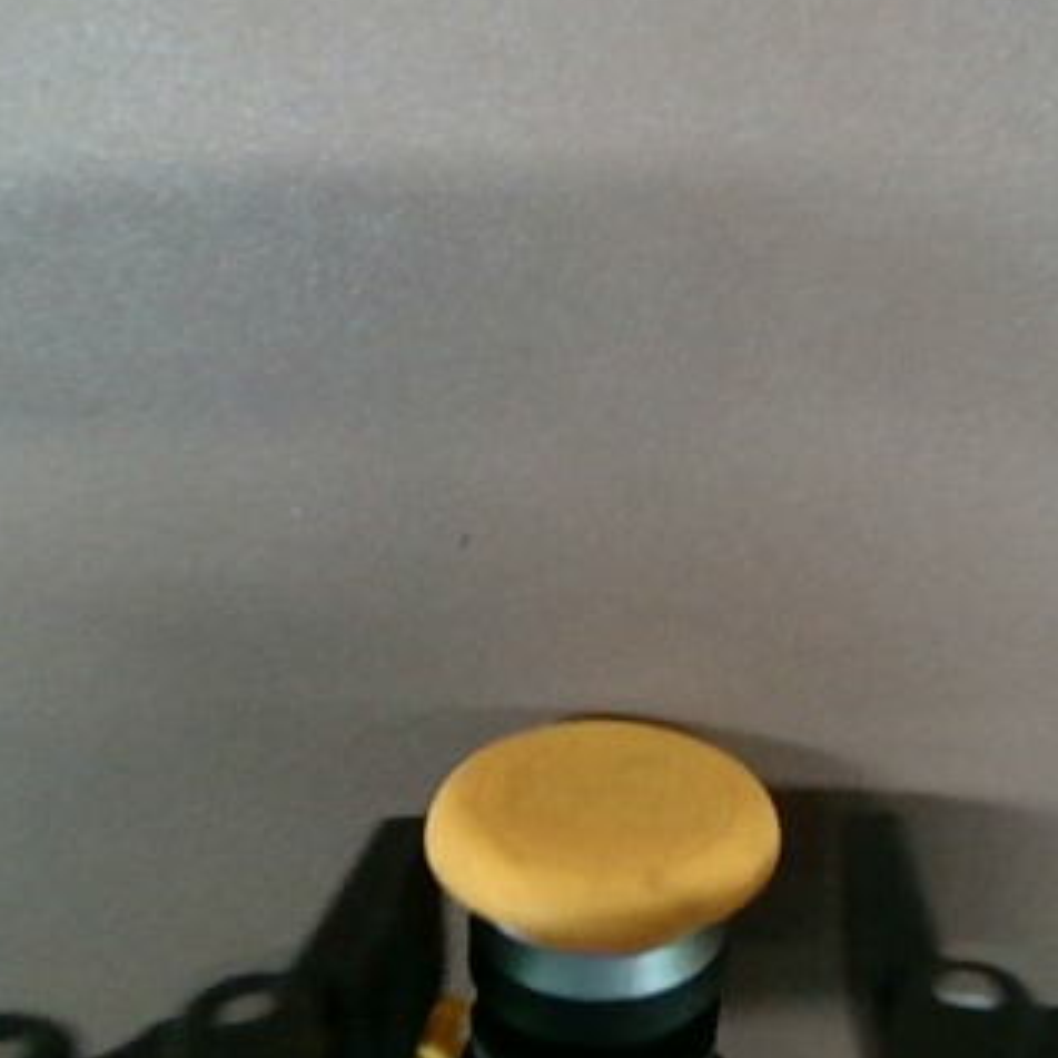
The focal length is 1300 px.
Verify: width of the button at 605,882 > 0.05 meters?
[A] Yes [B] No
B
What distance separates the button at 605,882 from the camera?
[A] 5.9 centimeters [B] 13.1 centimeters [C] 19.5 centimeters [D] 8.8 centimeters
B
